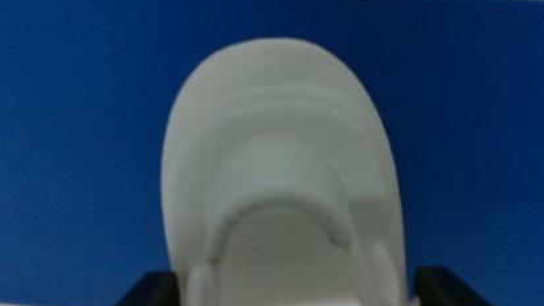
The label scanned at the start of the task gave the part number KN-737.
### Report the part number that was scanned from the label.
The scanned part number was KN-737.

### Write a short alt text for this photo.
A blurry close-up of a smooth, pale, rounded object with a raised arch, against a plain blue background.

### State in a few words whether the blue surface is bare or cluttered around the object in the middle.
Mostly bare

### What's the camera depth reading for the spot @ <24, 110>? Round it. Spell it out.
fifteen centimetres

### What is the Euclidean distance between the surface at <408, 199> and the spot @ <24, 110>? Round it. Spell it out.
ten centimetres

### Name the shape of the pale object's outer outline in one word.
Oval

